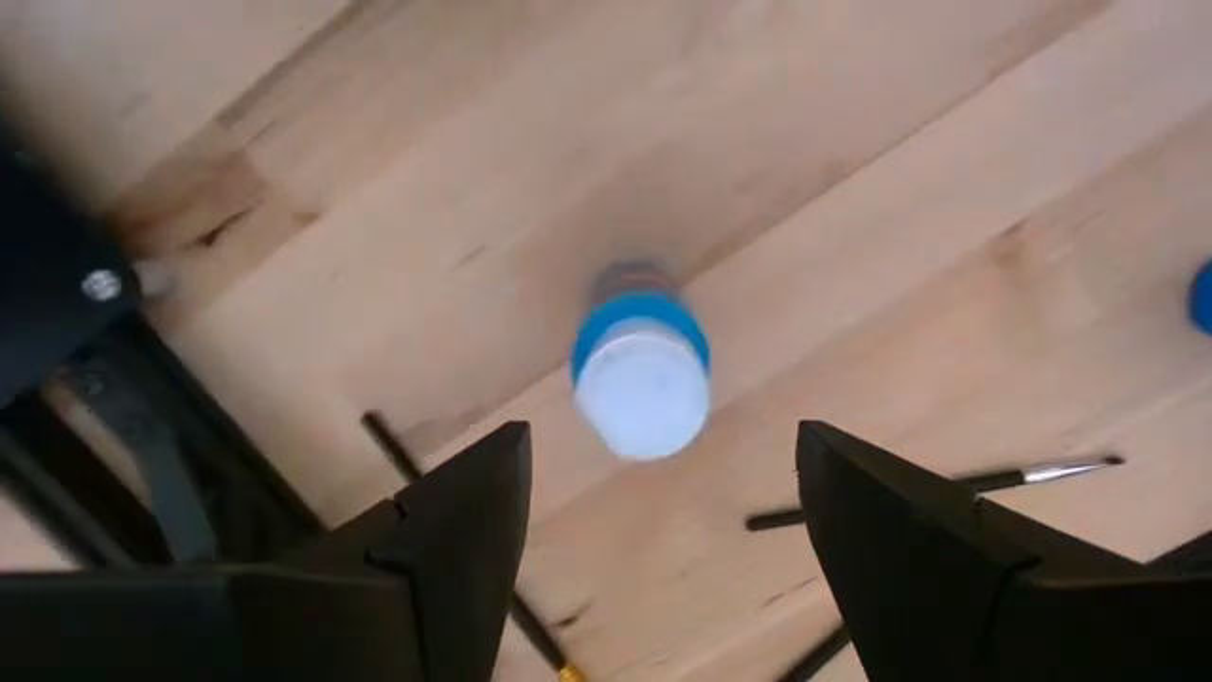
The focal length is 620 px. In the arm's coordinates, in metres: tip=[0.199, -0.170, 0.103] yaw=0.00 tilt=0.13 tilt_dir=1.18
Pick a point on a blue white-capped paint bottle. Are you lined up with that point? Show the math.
Blue white-capped paint bottle: pixel (641, 379)
Where the gripper would land: (657, 423)
Gap right in the image ≈ -0.003 m
Gap up in the image ≈ 0.009 m
Image right, in the arm's axes = (cos(yaw), sin(yaw)) = (cos(0.00), sin(0.00)) = (1.000, 0.000)
Image up, in the arm's axes = (-sin(yaw), cos(yaw)) = (0.000, 1.000)
Move = gap right · image right + gap up · image up = -0.003 · (1.000, 0.000) + 0.009 · (0.000, 1.000) = (-0.003, 0.009) m
Goal = tip + move = (0.199, -0.170) + (-0.003, 0.009) = (0.196, -0.161) m
Distance to move = √((-0.003)² + 0.009²) = 0.009 m
Lined up (within 0.02 m)? 0.009 < 0.02, so yes
